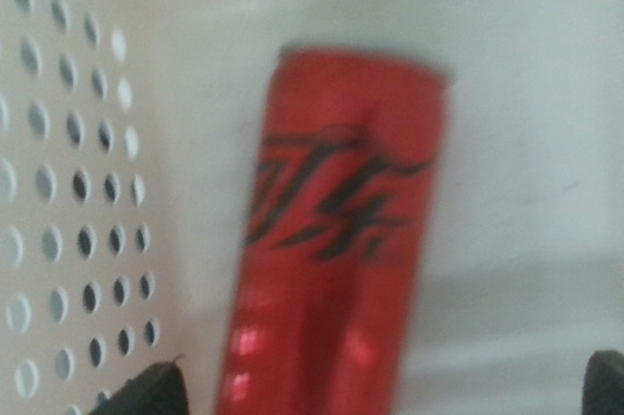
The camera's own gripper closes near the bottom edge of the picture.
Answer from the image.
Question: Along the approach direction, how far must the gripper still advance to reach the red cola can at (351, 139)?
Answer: Looks like 7.1 cm.

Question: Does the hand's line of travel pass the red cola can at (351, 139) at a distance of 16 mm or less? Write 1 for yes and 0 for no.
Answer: 0

